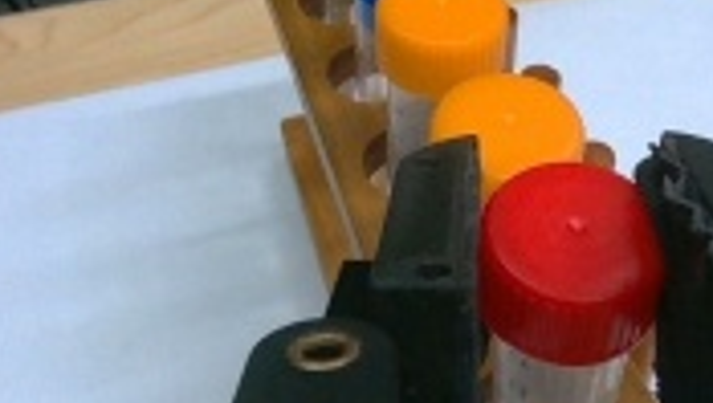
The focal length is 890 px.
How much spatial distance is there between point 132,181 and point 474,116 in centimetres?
21.6

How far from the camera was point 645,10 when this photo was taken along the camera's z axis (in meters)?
0.349

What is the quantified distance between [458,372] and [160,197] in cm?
23.1

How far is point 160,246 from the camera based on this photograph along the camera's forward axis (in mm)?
281

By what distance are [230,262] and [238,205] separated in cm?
2.4

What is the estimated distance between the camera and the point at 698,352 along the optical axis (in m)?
0.078

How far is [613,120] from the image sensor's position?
303mm

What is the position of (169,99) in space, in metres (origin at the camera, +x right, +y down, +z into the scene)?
(-0.066, -0.037, 0.331)

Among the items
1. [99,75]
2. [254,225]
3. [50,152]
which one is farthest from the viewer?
[99,75]

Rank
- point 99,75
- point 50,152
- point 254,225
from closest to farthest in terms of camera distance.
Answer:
point 254,225
point 50,152
point 99,75

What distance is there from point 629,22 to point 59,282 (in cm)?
22.8

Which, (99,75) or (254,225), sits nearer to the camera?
(254,225)

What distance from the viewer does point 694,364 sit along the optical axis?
3.11 inches

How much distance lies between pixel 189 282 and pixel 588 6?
0.196m

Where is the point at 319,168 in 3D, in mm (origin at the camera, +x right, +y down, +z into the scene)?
(-10, -10, 268)

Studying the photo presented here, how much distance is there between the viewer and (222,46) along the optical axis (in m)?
0.383

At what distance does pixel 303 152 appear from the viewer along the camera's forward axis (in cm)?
27.5

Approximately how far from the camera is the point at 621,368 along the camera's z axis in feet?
0.298

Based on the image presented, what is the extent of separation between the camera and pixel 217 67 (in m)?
0.374

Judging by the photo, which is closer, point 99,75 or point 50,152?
point 50,152

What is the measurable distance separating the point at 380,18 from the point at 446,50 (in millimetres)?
13

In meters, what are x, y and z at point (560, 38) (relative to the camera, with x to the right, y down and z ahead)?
(0.080, -0.064, 0.339)
